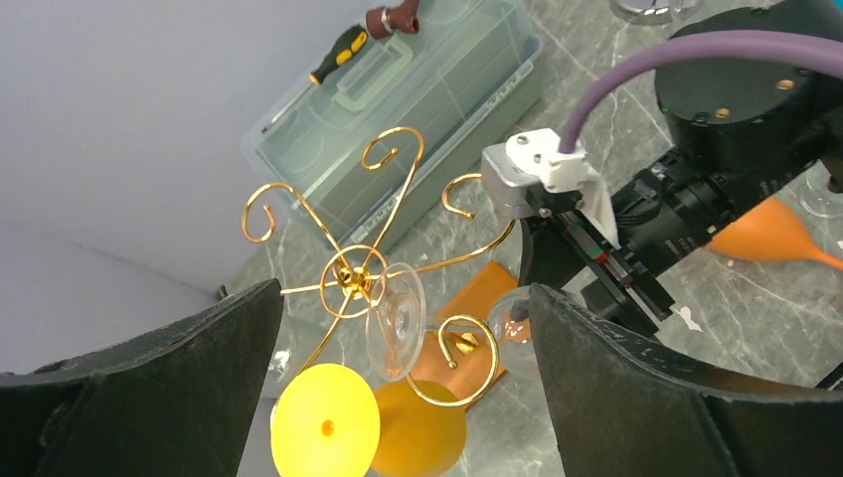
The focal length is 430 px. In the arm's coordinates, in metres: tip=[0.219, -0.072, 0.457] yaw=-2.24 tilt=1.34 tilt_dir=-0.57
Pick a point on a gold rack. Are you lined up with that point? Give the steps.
Gold rack: pixel (349, 277)
Spot straight below the gripper: (513, 368)
Error right in the image: about -0.101 m
Error up in the image: about 0.059 m
Image right, in the arm's axes = (cos(yaw), sin(yaw)) = (cos(-2.24), sin(-2.24)) = (-0.620, -0.784)
Image up, in the arm's axes = (-sin(yaw), cos(yaw)) = (0.784, -0.620)
Move = error right * image right + error up * image up = -0.101 * (-0.620, -0.784) + 0.059 * (0.784, -0.620) = (0.109, 0.043) m
Target = tip + move = (0.219, -0.072) + (0.109, 0.043) = (0.328, -0.029) m
Length of the move = sqrt(0.109^2 + 0.043^2) = 0.117 m
Lined up (within 0.02 m)? 0.117 >= 0.02, so no
